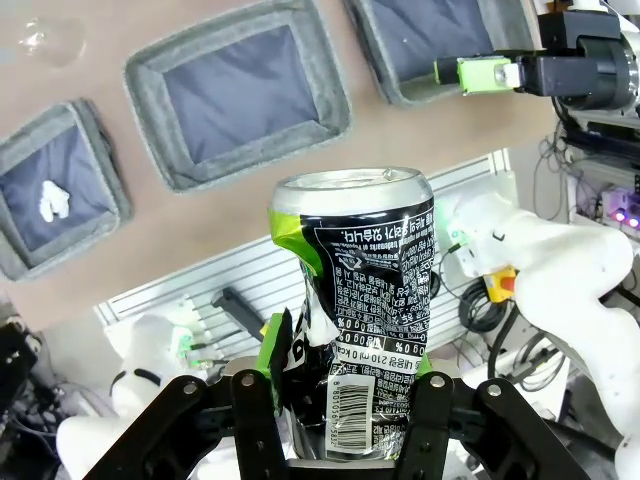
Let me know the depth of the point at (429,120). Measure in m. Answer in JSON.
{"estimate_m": 0.580}
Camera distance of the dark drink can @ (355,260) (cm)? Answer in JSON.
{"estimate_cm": 9.4}
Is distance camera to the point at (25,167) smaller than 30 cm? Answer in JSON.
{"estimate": false}
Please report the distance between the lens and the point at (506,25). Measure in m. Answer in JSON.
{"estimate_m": 0.508}
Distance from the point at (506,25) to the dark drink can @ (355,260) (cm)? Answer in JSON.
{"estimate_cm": 65.8}
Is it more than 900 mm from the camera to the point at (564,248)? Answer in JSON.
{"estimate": false}
